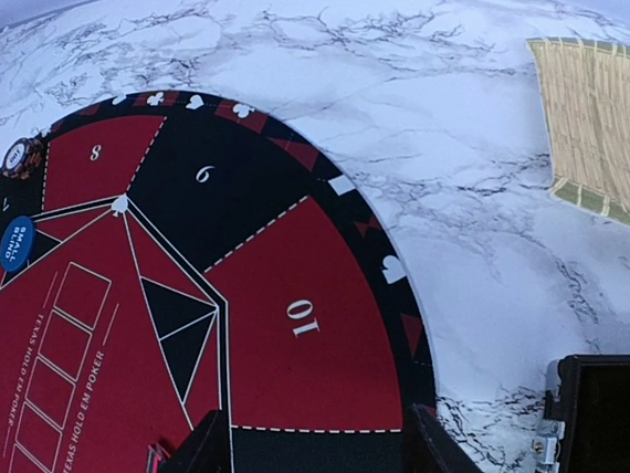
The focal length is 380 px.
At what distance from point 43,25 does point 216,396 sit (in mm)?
564

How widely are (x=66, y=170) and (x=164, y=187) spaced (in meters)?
0.11

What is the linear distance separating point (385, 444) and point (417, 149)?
0.17 m

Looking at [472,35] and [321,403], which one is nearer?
[321,403]

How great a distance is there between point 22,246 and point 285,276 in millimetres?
223

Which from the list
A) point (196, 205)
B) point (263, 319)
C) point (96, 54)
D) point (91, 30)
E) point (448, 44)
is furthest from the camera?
point (91, 30)

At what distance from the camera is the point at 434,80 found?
0.795ft

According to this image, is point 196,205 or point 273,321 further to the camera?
point 196,205

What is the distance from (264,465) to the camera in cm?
17.2

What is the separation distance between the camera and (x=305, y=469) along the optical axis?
0.554ft

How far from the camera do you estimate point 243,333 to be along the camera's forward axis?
0.20m

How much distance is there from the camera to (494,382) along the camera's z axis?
171mm

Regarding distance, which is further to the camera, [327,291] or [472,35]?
[472,35]

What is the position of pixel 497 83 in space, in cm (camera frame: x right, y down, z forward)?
(12.9, -10.8, 23.4)

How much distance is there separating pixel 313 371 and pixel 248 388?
0.04 m

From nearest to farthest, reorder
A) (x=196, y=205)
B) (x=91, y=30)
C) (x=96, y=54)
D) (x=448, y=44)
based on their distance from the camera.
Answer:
(x=196, y=205) < (x=448, y=44) < (x=96, y=54) < (x=91, y=30)

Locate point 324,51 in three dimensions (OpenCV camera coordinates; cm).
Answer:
(0.7, -14.0, 26.7)

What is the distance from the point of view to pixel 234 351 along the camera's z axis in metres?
0.20

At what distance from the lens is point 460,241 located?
0.658 ft

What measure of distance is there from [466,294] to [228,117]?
19.3 cm

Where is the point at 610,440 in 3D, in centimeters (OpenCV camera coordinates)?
(13.4, 9.3, 12.0)

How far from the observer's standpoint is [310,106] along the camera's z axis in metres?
0.25

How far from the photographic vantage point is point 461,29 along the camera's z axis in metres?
0.26
